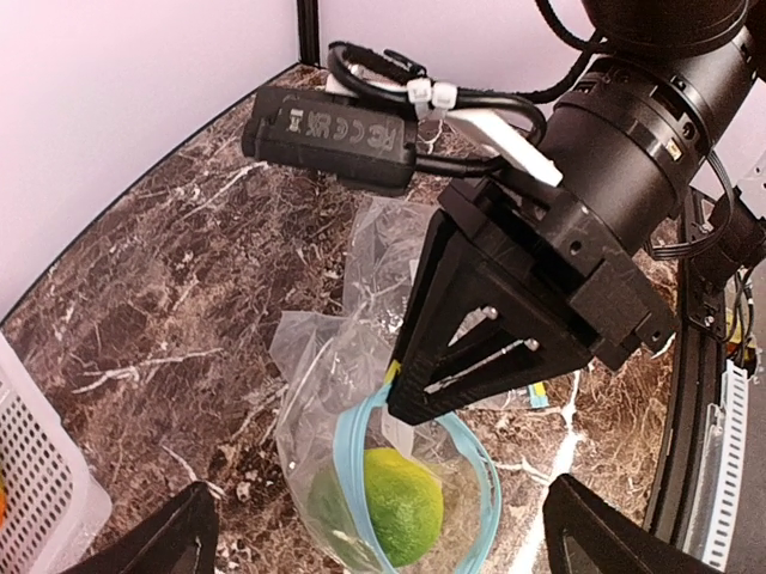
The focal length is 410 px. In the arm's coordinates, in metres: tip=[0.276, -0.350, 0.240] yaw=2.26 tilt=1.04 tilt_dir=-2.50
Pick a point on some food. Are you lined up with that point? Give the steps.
Food: at (405, 501)
Spot straight below the gripper: (358, 531)
Gap right in the image ≈ 0.020 m
Gap up in the image ≈ 0.012 m
Image right, in the arm's axes = (cos(yaw), sin(yaw)) = (cos(2.26), sin(2.26)) = (-0.636, 0.772)
Image up, in the arm's axes = (-sin(yaw), cos(yaw)) = (-0.772, -0.636)
Move = gap right × image right + gap up × image up = 0.020 × (-0.636, 0.772) + 0.012 × (-0.772, -0.636) = (-0.022, 0.008) m
New position = tip + move = (0.276, -0.350) + (-0.022, 0.008) = (0.254, -0.342) m
Length of the move = √((-0.022)² + 0.008²) = 0.023 m
Lined up (within 0.02 m)? 0.023 ≥ 0.02, so no
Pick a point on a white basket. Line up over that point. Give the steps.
White basket: at (46, 496)
Spot straight below the gripper: (358, 531)
Gap right in the image ≈ -0.290 m
Gap up in the image ≈ -0.012 m, after correcting for the viewing angle (in raw pixels, the point is above the landing spot)
Image right, in the arm's axes = (cos(yaw), sin(yaw)) = (cos(2.26), sin(2.26)) = (-0.636, 0.772)
Image up, in the arm's axes = (-sin(yaw), cos(yaw)) = (-0.772, -0.636)
Move = gap right × image right + gap up × image up = -0.290 × (-0.636, 0.772) + (-0.012) × (-0.772, -0.636) = (0.194, -0.216) m
New position = tip + move = (0.276, -0.350) + (0.194, -0.216) = (0.470, -0.566) m
Length of the move = √(0.194² + (-0.216)²) = 0.290 m
Lined up to begin with (within 0.02 m)? 0.290 ≥ 0.02, so no
